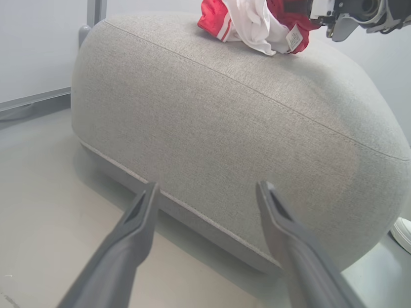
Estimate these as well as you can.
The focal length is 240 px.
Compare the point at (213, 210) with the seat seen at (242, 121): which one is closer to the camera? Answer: the seat seen at (242, 121)
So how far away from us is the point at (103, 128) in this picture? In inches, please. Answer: 16.3 in
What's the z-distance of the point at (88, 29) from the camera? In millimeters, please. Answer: 641 mm
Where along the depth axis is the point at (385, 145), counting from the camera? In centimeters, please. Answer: 28.2 cm
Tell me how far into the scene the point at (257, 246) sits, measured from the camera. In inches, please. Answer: 14.6 in
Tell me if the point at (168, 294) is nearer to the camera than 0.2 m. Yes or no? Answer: no
